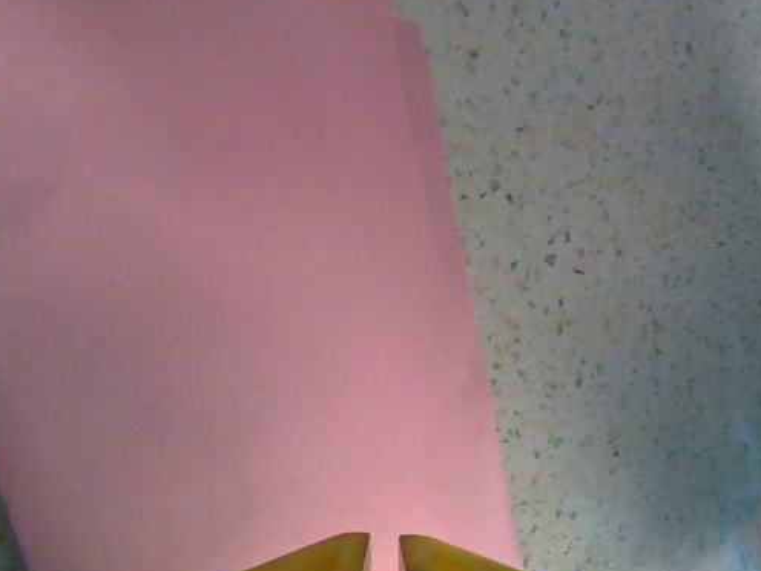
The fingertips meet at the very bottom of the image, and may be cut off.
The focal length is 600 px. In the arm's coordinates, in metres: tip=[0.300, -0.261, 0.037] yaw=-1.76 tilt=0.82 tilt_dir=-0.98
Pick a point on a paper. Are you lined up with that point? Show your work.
Paper: pixel (207, 289)
Spot straight below the gripper: (301, 533)
Error right in the picture ≈ -0.020 m
Error up in the picture ≈ 0.045 m
Picture right, in the arm's axes = (cos(yaw), sin(yaw)) = (cos(-1.76), sin(-1.76)) = (-0.188, -0.982)
Picture up, in the arm's axes = (-sin(yaw), cos(yaw)) = (0.982, -0.188)
Move = error right × picture right + error up × picture up = -0.020 × (-0.188, -0.982) + 0.045 × (0.982, -0.188) = (0.048, 0.011) m
Goal = tip + move = (0.300, -0.261) + (0.048, 0.011) = (0.348, -0.250) m
Length of the move = √(0.048² + 0.011²) = 0.049 m
Lined up (within 0.02 m)? 0.049 ≥ 0.02, so no
